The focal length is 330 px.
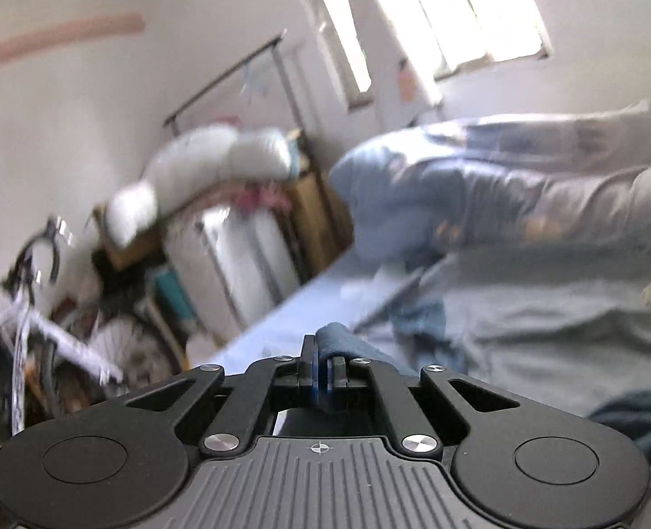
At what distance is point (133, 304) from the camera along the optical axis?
1271 mm

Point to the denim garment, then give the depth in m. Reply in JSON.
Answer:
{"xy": [437, 205], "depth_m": 0.754}

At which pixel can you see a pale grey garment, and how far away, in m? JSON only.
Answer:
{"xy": [549, 322], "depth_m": 0.429}

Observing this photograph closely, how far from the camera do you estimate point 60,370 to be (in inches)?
37.90

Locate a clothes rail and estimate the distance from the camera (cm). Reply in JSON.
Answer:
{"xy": [235, 66], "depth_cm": 136.9}

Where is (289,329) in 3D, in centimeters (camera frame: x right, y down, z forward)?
(-8.2, 14.9, 76.4)

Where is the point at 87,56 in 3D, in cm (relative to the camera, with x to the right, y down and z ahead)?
(-143.8, -127.2, 137.1)

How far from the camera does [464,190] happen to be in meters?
0.694

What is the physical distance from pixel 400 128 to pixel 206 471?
1.303 m

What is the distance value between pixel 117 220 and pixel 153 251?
368 millimetres

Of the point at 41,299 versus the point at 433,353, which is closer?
the point at 433,353

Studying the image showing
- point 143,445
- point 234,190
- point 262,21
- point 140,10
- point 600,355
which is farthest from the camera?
point 140,10

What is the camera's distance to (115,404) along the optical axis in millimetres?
62

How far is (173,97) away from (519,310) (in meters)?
2.197

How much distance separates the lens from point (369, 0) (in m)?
1.013

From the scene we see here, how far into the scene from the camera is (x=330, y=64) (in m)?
1.334

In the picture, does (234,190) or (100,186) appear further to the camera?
(100,186)

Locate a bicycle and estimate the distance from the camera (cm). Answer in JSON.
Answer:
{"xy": [47, 331], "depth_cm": 85.4}

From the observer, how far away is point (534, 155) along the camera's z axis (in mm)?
687

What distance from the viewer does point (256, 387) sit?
7.9cm

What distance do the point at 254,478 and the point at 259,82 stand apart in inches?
69.71
